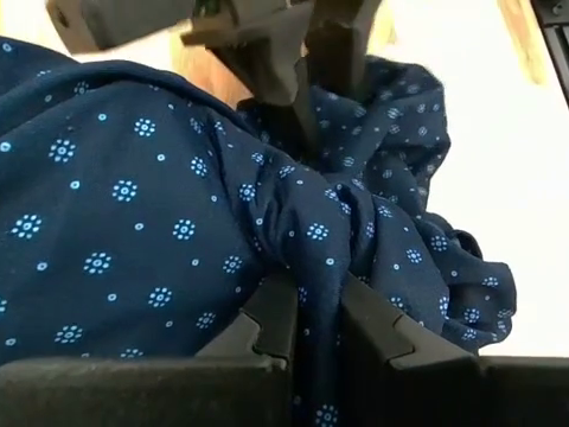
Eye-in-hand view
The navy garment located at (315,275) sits 9.1 centimetres from the camera.
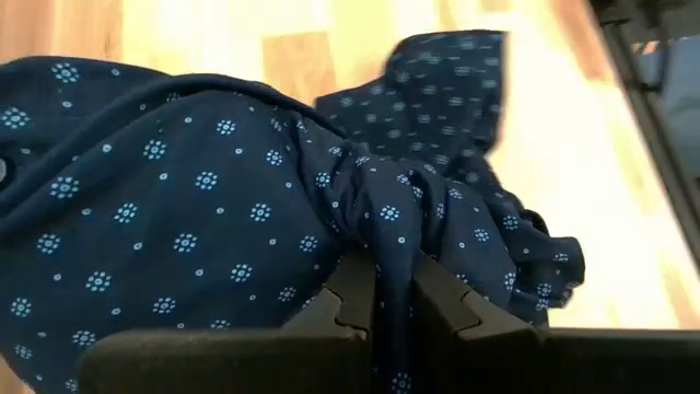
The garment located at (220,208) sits 10.8 centimetres from the camera.
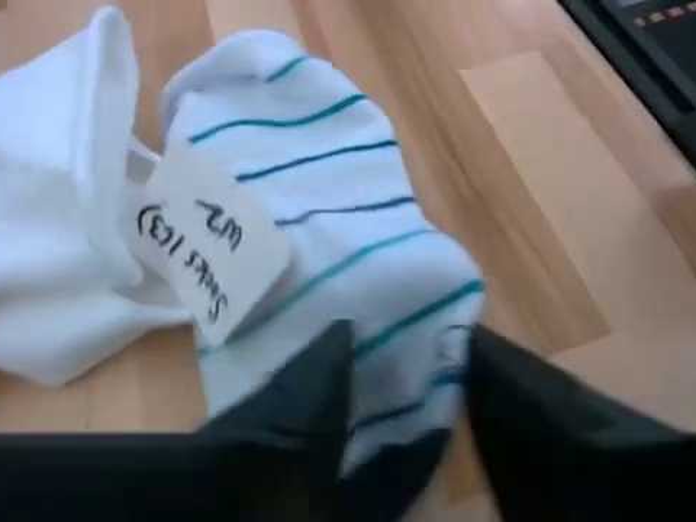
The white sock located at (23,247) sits 11.7 centimetres from the camera.
